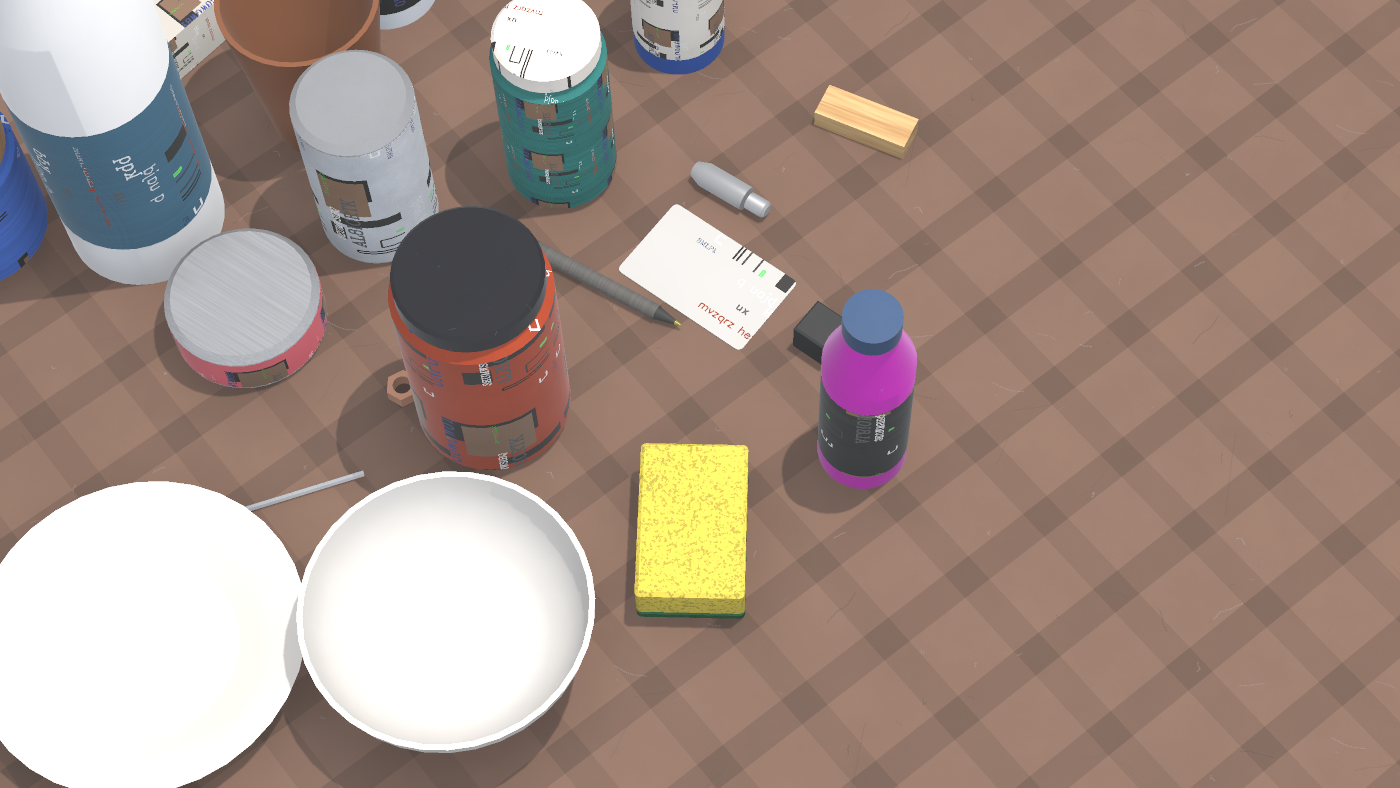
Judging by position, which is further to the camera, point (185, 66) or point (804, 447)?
point (185, 66)

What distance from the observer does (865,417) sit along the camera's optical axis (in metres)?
1.310

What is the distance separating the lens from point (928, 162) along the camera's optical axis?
1.478 meters

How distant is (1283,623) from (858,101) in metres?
0.380

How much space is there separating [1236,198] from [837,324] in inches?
9.65

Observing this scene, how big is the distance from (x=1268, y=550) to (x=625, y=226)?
1.299 ft

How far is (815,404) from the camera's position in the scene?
4.632ft

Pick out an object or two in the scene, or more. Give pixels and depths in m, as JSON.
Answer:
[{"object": "jar", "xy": [553, 101], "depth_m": 1.366}, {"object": "bottle", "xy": [866, 392], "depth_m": 1.290}]

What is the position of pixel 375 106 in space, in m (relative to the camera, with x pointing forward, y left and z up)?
(1.358, 0.169, 0.150)

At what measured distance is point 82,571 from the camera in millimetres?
1369

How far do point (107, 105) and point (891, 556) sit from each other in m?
0.464

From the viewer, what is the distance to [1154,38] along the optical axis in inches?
59.55

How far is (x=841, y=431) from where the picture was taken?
1334 mm

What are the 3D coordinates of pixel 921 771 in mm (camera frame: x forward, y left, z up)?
(1319, -112, -191)

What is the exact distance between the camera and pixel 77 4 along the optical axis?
4.061 ft

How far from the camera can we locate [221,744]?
4.315ft

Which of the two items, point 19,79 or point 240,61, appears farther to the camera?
point 240,61
